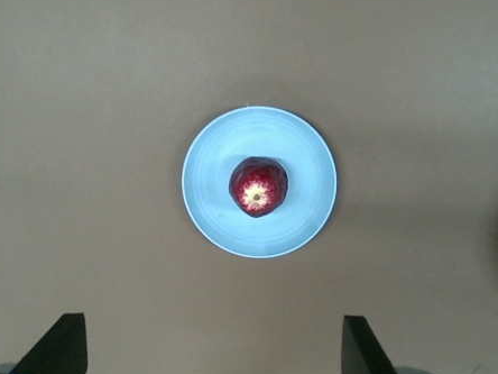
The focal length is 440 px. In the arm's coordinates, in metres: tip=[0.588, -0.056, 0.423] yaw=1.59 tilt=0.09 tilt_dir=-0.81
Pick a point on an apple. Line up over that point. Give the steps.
Apple: at (258, 180)
Spot straight below the gripper: (251, 187)
Error right in the picture ≈ 0.008 m
Error up in the picture ≈ 0.008 m
Picture right, in the arm's axes = (cos(yaw), sin(yaw)) = (cos(1.59), sin(1.59)) = (-0.019, 1.000)
Picture up, in the arm's axes = (-sin(yaw), cos(yaw)) = (-1.000, -0.019)
Move = error right * picture right + error up * picture up = 0.008 * (-0.019, 1.000) + 0.008 * (-1.000, -0.019) = (-0.008, 0.008) m
Target = tip + move = (0.588, -0.056) + (-0.008, 0.008) = (0.580, -0.048) m
Distance to move = sqrt((-0.008)^2 + 0.008^2) = 0.011 m
Lined up before the move (within 0.02 m)? 0.011 < 0.02, so yes
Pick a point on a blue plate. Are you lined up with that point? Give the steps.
Blue plate: at (251, 131)
Spot straight below the gripper: (251, 187)
Error right in the picture ≈ -0.002 m
Error up in the picture ≈ 0.060 m
Picture right, in the arm's axes = (cos(yaw), sin(yaw)) = (cos(1.59), sin(1.59)) = (-0.019, 1.000)
Picture up, in the arm's axes = (-sin(yaw), cos(yaw)) = (-1.000, -0.019)
Move = error right * picture right + error up * picture up = -0.002 * (-0.019, 1.000) + 0.060 * (-1.000, -0.019) = (-0.060, -0.003) m
Target = tip + move = (0.588, -0.056) + (-0.060, -0.003) = (0.528, -0.059) m
Distance to move = sqrt((-0.060)^2 + (-0.003)^2) = 0.060 m
Lined up (within 0.02 m)? 0.060 >= 0.02, so no
